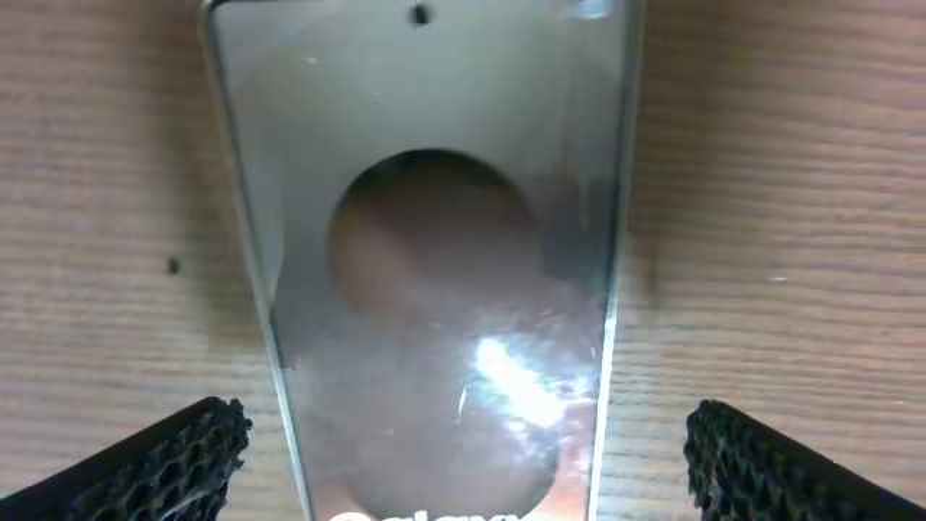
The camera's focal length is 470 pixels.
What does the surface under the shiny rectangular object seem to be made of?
Wood, or a wood-look material
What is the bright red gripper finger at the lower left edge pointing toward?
That finger is black, not red; it points toward the rectangular object.
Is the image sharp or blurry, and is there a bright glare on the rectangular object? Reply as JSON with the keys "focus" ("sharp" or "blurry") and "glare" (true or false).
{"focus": "blurry", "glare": true}
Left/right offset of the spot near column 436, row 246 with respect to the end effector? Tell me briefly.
Looks like 6 mm left.
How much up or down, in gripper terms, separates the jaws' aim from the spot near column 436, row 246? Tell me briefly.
Roughly 31 mm up.
